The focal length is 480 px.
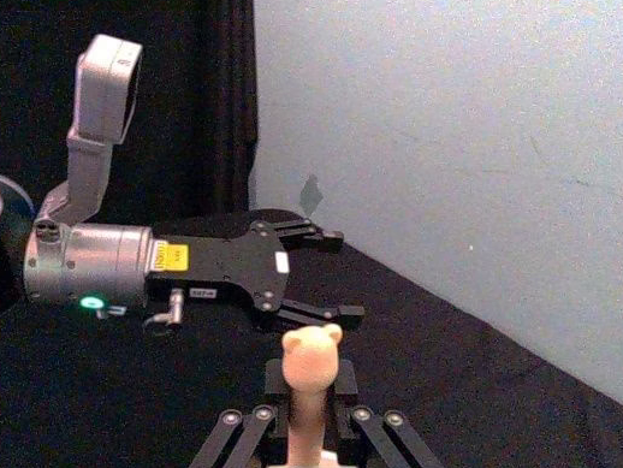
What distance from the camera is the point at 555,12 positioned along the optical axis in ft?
1.42

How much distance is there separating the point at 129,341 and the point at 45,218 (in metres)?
0.22

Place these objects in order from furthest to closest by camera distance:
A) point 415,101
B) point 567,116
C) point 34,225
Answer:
1. point 415,101
2. point 567,116
3. point 34,225

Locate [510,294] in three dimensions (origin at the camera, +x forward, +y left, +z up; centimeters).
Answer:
(52.0, -21.3, -6.4)

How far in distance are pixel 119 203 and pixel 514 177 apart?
693 millimetres

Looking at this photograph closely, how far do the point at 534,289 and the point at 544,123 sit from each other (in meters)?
0.17

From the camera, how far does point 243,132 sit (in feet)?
3.08

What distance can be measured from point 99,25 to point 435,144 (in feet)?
1.98

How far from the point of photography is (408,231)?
25.04 inches

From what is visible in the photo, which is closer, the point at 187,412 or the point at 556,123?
the point at 187,412

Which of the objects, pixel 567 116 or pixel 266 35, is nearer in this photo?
pixel 567 116

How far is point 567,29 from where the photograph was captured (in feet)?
1.40

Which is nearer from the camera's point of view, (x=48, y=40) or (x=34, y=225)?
(x=34, y=225)

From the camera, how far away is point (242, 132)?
93.7 centimetres

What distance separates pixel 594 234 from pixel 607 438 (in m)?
0.17

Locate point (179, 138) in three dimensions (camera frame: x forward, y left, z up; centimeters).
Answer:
(91.1, 25.8, 18.6)

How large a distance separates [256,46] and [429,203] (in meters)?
0.51

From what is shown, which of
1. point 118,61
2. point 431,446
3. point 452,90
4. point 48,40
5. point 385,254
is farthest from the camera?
point 48,40

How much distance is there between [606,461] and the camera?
14.44 inches

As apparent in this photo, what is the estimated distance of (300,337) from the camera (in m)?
0.14

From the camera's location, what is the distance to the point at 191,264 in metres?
0.33

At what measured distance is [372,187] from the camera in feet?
2.24

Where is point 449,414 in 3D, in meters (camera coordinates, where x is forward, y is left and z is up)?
(0.401, -0.114, -0.150)
